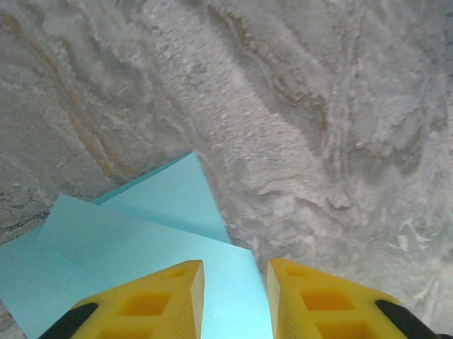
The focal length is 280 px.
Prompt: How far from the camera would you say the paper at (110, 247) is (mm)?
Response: 110 mm

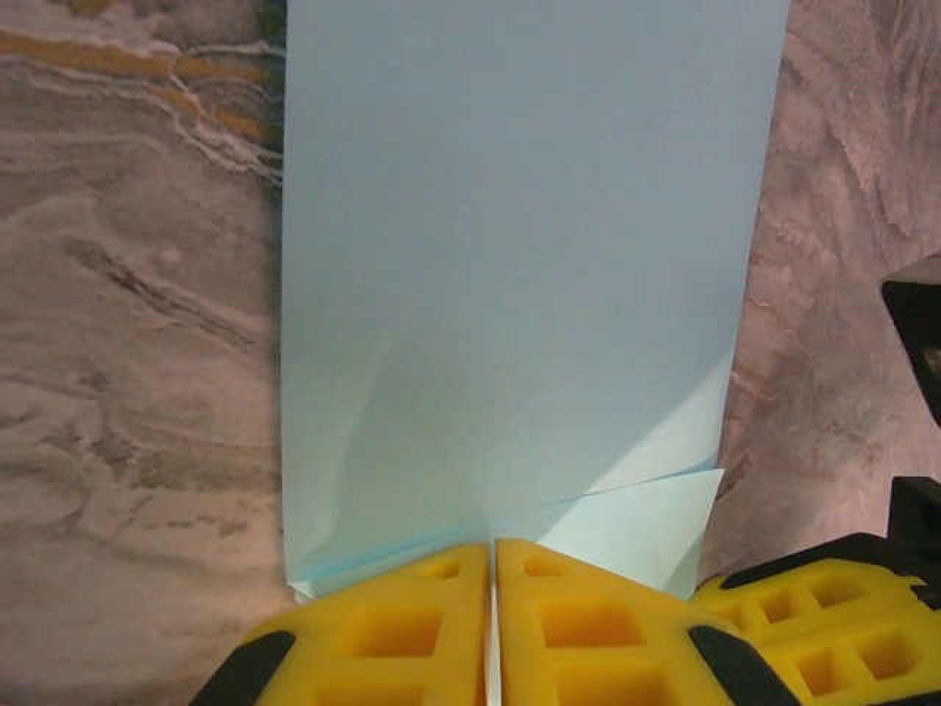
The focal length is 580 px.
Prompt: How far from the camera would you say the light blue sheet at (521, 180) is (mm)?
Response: 90 mm

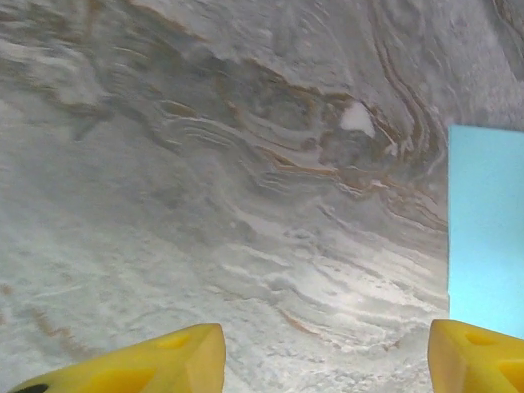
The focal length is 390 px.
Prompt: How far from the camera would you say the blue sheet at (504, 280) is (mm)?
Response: 258 mm

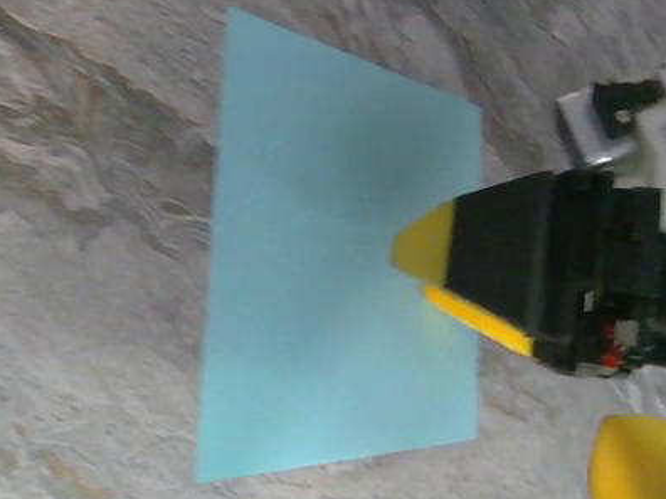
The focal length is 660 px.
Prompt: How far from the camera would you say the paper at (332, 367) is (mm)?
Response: 309 mm

